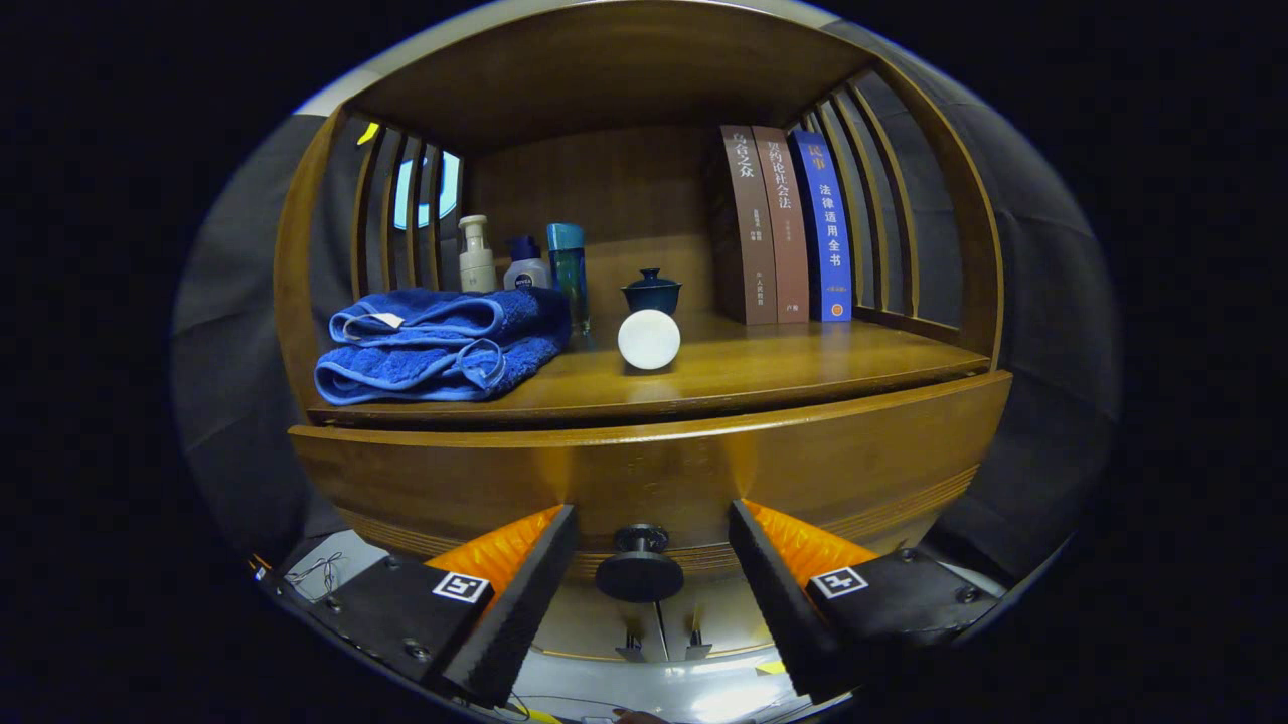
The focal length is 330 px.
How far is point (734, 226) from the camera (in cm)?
30.8
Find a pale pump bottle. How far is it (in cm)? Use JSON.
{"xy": [476, 257], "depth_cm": 32.6}
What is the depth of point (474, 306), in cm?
18.5
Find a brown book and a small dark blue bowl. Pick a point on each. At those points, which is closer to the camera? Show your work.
Brown book: pixel (771, 139), depth ~ 24.9 cm
Small dark blue bowl: pixel (650, 293), depth ~ 35.3 cm
Depths: 24.9 < 35.3
Closer: brown book
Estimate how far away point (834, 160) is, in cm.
26.8
